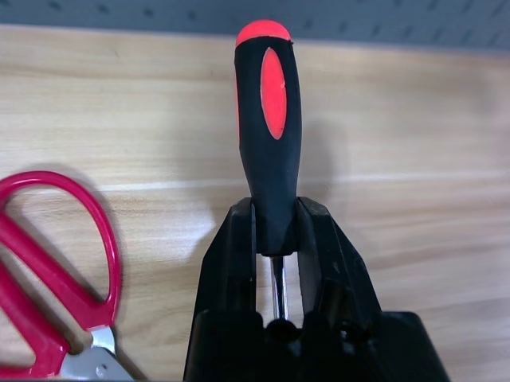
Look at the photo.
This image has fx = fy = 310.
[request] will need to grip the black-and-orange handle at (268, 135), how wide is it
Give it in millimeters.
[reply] About 24 mm
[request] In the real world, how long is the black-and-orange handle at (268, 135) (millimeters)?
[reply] About 90 mm
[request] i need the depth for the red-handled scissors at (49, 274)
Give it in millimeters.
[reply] About 146 mm
